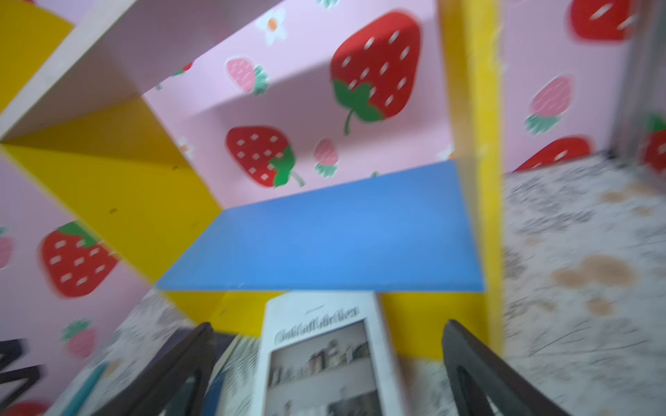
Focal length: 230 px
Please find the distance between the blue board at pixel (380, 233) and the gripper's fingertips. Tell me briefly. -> About 19.4 centimeters straight-line.
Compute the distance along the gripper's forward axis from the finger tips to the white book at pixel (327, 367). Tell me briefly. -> About 10.6 centimeters.
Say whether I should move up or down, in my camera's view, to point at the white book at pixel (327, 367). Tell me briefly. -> Down from the camera's view.
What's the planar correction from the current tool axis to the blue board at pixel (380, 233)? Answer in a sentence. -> It's 6.4 centimeters right and 6.7 centimeters down in the gripper's frame.
